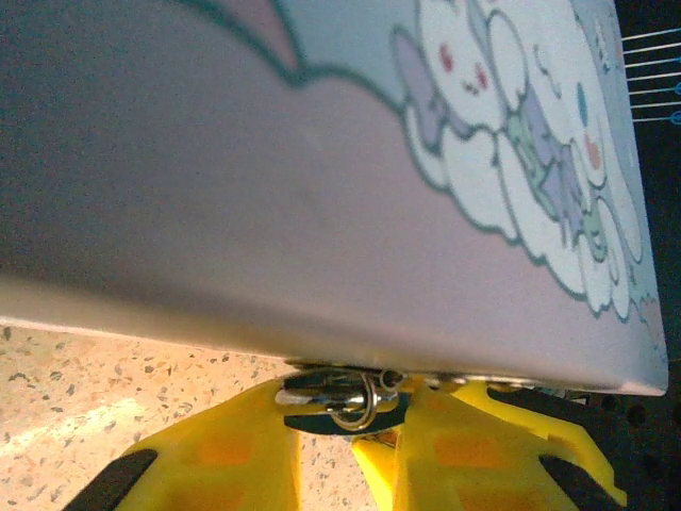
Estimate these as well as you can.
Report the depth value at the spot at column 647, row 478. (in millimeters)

108

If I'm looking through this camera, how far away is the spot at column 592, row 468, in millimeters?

106

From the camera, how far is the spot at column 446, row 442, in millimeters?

68

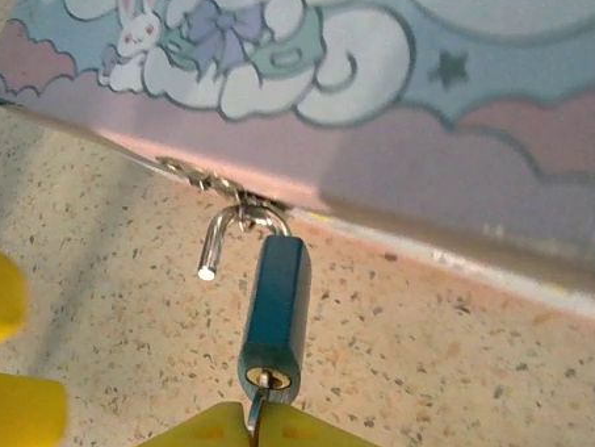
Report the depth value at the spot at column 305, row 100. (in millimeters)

86

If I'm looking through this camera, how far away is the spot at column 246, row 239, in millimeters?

177

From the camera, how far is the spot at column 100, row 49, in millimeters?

119

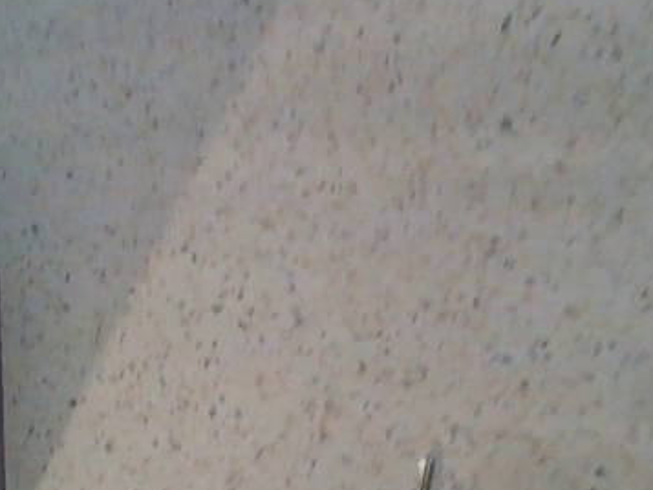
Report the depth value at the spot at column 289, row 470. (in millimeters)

220

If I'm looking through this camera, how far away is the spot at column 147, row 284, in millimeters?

259

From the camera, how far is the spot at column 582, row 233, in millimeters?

197

